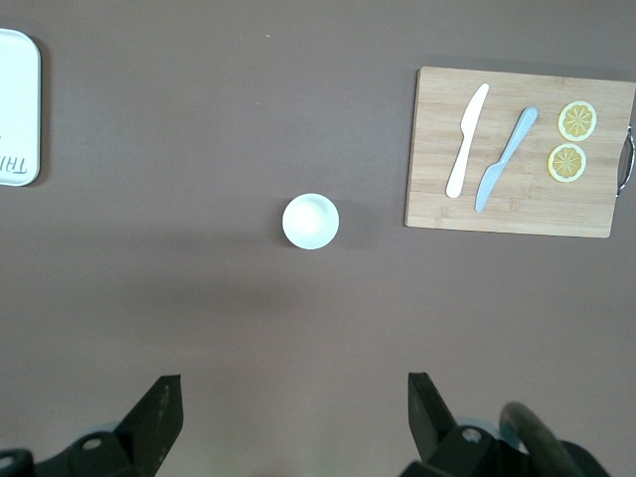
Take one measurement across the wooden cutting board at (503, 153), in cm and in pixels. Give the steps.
Real size ≈ 32.7 cm
Endpoints: (413, 146), (618, 162)
Size in pixels = √((618 - 413)² + (162 - 146)²) = 206 px
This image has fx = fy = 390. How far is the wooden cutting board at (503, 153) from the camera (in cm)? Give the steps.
Distance from the camera = focal length · real size / size in pixels = 390 · 32.7 / 206 = 61.9 cm
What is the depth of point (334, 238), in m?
0.612
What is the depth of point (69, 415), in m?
0.639
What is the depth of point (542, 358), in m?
0.648
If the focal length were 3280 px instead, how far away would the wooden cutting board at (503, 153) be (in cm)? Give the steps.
Distance from the camera = focal length · real size / size in pixels = 3280 · 32.7 / 206 = 520.7 cm
